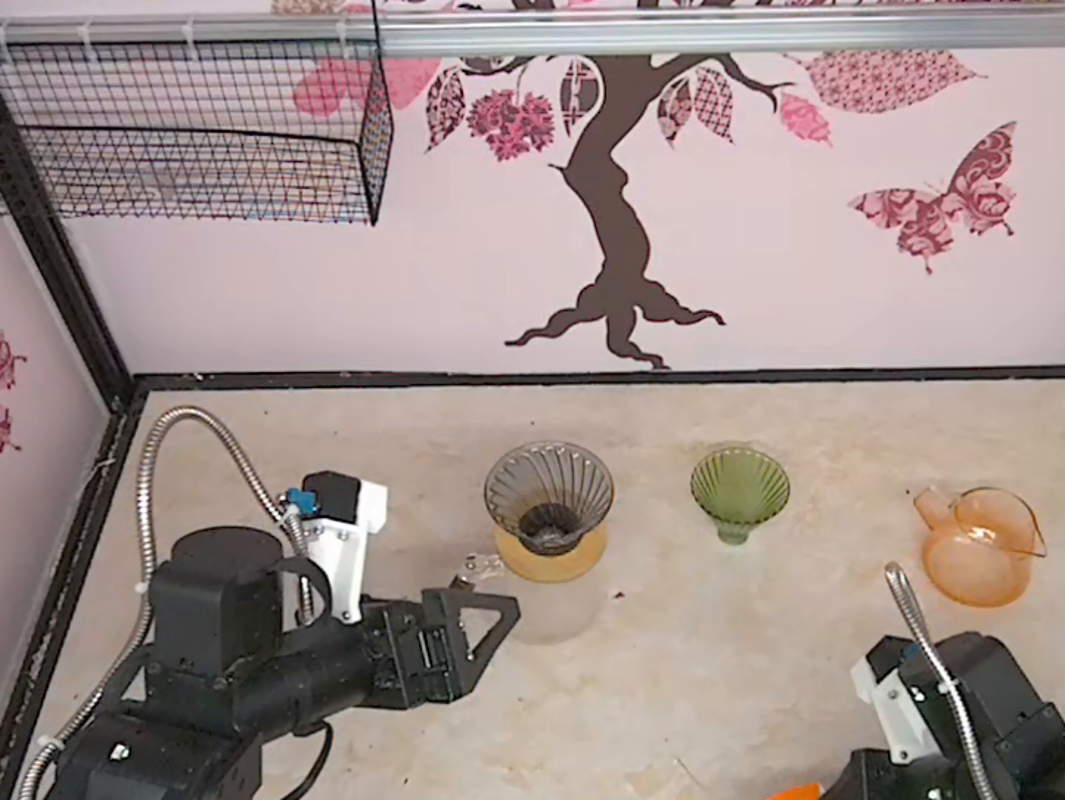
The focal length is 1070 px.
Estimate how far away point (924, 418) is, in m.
1.211
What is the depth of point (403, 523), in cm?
110.2
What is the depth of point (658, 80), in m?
1.014
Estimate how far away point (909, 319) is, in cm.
123.6
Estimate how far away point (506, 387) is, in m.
1.223
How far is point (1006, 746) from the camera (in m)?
0.618
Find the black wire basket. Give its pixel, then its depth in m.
(278, 107), 0.962 m
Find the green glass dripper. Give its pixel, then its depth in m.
(739, 486), 1.075 m
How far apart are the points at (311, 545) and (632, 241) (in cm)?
62.6
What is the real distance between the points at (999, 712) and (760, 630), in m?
0.411
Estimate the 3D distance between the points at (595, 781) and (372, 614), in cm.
37.7
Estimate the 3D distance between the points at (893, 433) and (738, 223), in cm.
28.9
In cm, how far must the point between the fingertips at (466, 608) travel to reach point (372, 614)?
10.9
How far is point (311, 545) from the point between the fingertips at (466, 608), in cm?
13.0
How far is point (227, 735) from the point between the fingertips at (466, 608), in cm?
21.2
